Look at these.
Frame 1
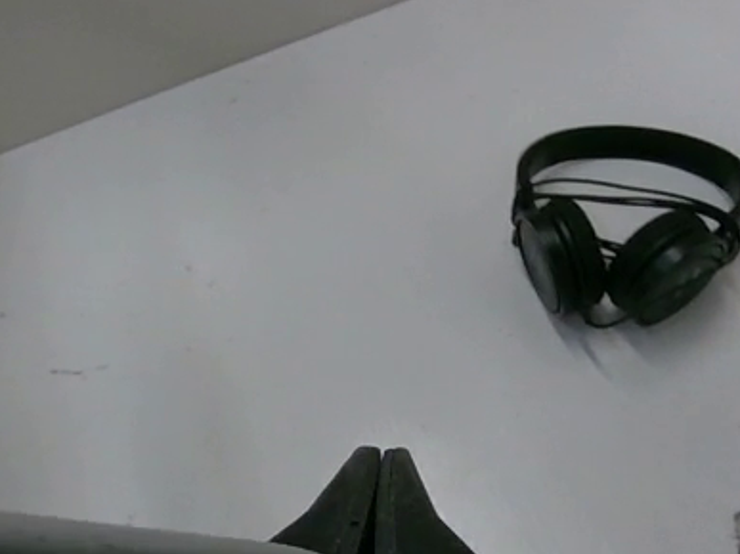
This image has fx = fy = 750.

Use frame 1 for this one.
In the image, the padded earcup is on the right.
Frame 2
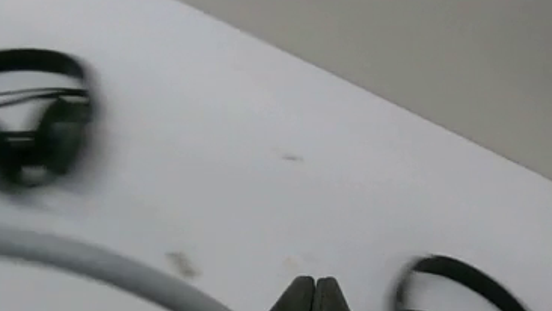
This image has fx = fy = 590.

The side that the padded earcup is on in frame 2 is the left.
